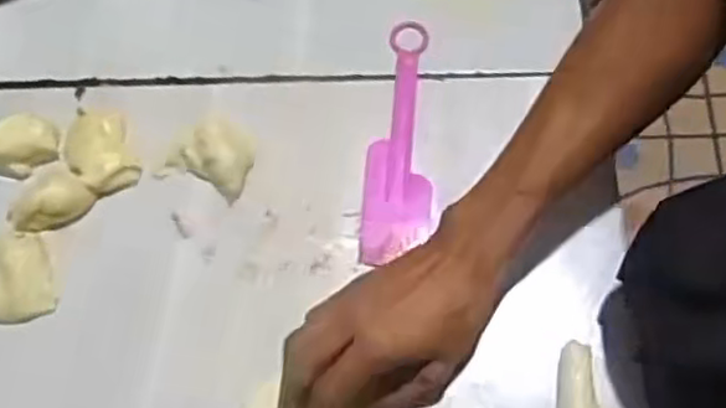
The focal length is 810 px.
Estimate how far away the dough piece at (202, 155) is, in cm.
55.0
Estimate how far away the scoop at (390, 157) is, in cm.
56.5
